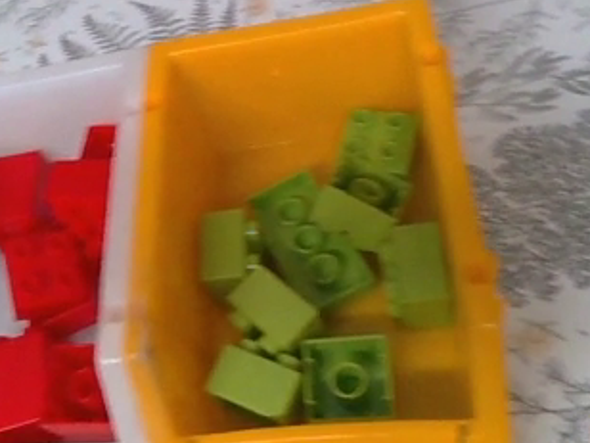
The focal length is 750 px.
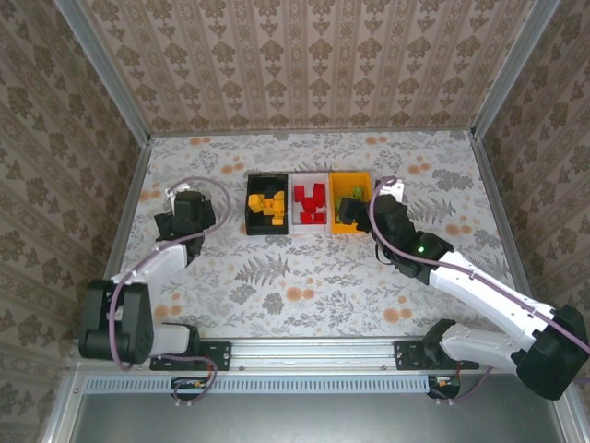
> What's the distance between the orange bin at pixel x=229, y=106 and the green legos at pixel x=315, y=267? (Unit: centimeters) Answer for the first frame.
8.3 cm
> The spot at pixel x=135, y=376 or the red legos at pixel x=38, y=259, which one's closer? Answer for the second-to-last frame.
the spot at pixel x=135, y=376
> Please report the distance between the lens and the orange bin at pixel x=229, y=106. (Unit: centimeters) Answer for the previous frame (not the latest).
33.9 cm
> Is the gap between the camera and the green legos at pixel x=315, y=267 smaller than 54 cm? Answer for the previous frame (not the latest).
yes
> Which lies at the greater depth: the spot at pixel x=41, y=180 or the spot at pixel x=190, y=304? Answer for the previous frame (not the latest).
the spot at pixel x=41, y=180
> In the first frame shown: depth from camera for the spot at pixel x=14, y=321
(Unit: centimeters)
35.6 cm
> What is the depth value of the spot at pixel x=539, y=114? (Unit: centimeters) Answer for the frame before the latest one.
35.5 cm
